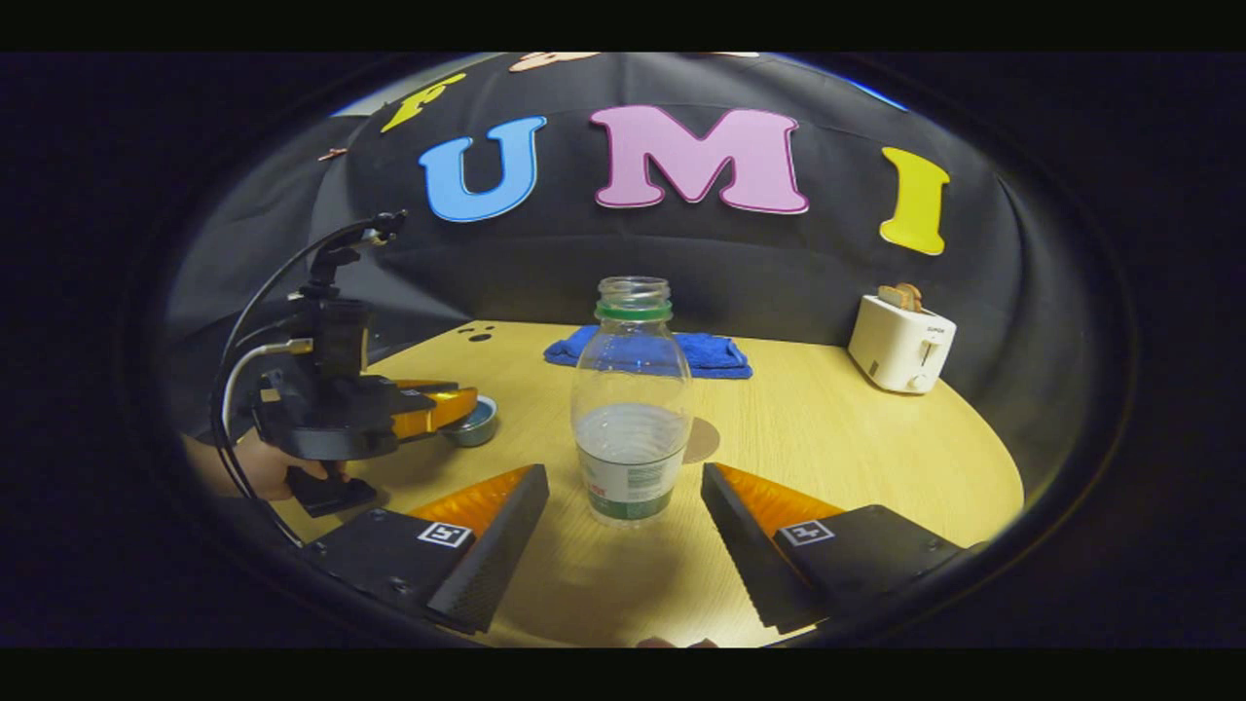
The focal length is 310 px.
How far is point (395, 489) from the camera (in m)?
0.24
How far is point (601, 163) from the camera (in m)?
0.49
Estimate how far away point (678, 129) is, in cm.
41.9
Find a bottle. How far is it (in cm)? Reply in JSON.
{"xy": [634, 378], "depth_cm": 14.2}
